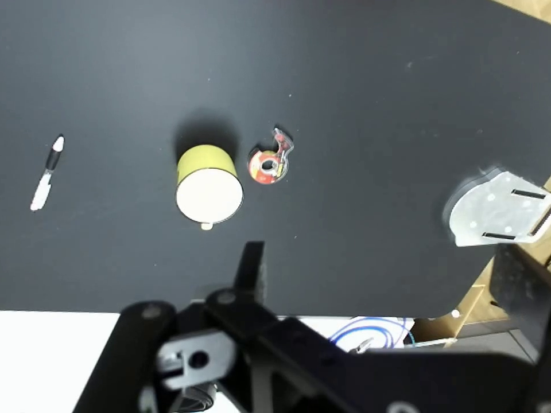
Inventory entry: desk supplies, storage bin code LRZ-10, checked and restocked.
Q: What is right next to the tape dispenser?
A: A yellow and white cup is next to it.
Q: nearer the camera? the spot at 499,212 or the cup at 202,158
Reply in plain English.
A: Looks like the cup.
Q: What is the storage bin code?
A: The storage bin code is LRZ-10.
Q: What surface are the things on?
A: A dark, flat tabletop
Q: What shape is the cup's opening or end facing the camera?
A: Round
